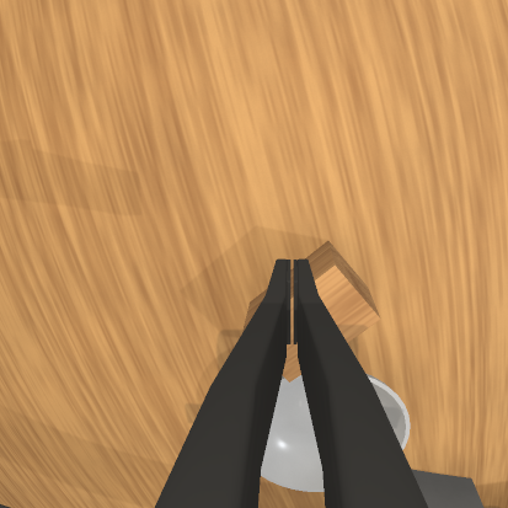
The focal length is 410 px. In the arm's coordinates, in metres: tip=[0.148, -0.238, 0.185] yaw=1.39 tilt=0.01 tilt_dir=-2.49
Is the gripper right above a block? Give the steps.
Block: at (452, 506)
Going straight down, the gripper lands at: (293, 226)
Gap right in the picture ≈ 0.129 m
Gap up in the picture ≈ -0.216 m
Picture right, in the arm's axes = (cos(yaw), sin(yaw)) = (cos(1.39), sin(1.39)) = (0.180, 0.984)
Picture up, in the arm's axes = (-sin(yaw), cos(yaw)) = (-0.984, 0.180)
Move = gap right × picture right + gap up × picture up = 0.129 × (0.180, 0.984) + (-0.216) × (-0.984, 0.180) = (0.236, 0.088) m
New position = tip + move = (0.148, -0.238) + (0.236, 0.088) = (0.384, -0.150) m
Length of the move = √(0.236² + 0.088²) = 0.252 m
Lined up (within 0.02 m)? 0.252 ≥ 0.02, so no
